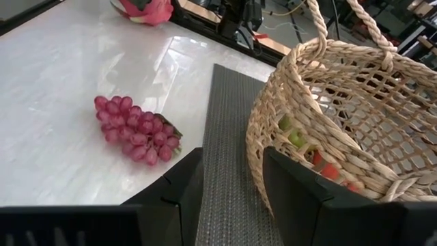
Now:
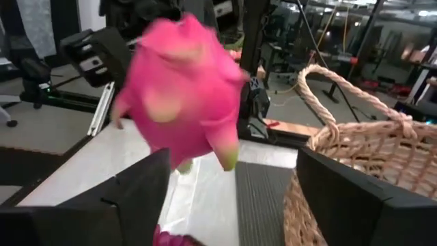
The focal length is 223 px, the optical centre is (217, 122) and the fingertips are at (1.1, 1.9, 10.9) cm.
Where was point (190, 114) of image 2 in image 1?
out of view
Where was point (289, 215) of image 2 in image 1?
[256, 114]
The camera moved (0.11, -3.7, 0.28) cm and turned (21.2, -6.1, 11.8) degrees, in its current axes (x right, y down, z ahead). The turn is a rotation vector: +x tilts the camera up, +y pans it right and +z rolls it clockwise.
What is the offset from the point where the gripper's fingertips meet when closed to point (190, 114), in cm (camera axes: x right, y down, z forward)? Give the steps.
Match in image 1: out of view, so can't triangulate
Depth by eye ≈ 13.5 cm
Right of the camera = (x - centre x) * depth / focal length = (190 - 217) * 13.5 / 223 = -1.6 cm
Down from the camera = (y - centre y) * depth / focal length = (114 - 122) * 13.5 / 223 = -0.5 cm
From the fingertips = (right, down, depth) - fingertips = (-1.6, -0.5, 13.5) - (1.1, 1.9, 10.9) = (-2.7, -2.4, 2.6) cm
Would closing now pinch that exact spot? no
